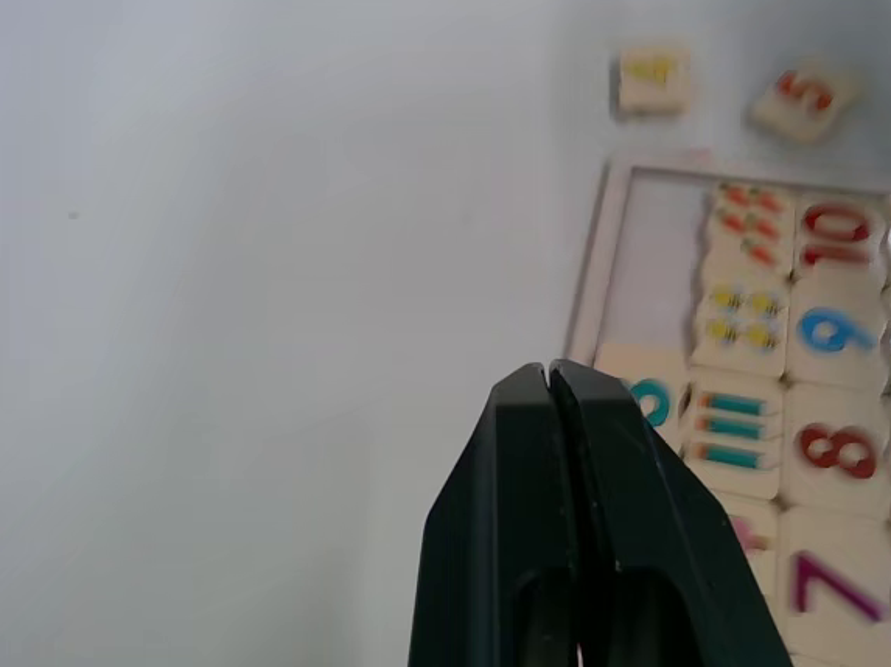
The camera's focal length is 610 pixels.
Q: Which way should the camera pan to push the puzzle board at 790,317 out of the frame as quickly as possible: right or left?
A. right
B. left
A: B
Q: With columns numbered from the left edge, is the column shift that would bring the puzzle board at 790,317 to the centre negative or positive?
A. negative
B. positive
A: A
